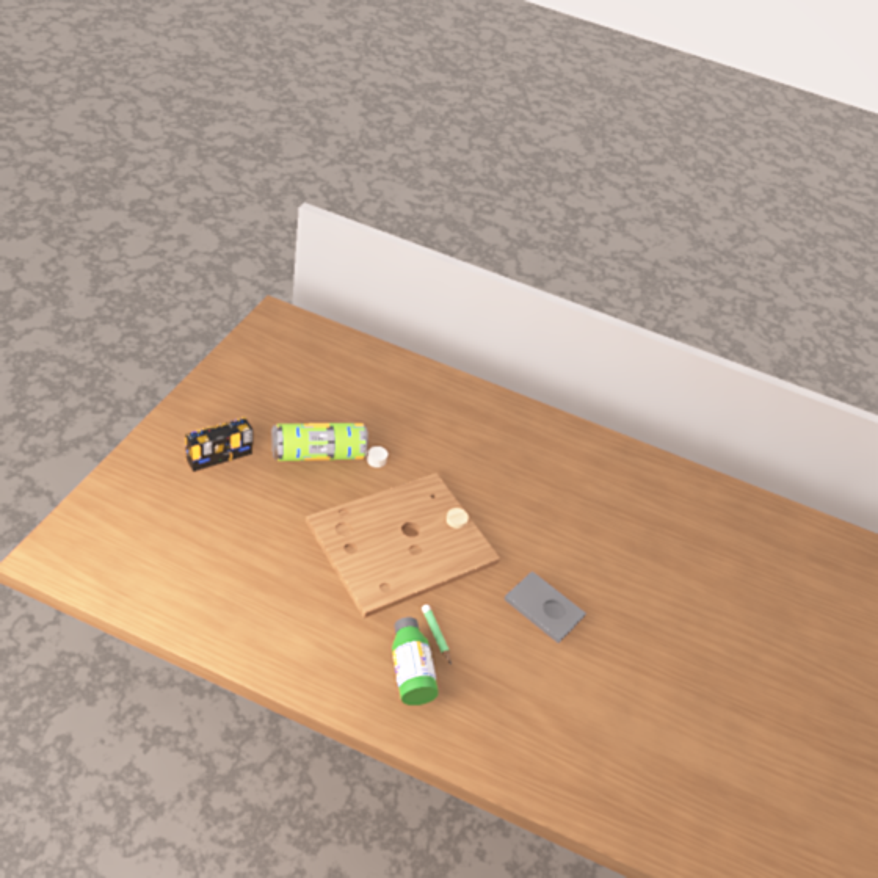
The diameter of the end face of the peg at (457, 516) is 0.029 m.
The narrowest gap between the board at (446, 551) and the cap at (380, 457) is 0.051 m.
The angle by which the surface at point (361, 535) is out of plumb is 89°.
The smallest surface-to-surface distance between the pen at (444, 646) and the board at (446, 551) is 0.020 m.
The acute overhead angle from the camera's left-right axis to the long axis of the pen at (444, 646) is 68°.
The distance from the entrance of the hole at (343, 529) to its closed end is 0.005 m.
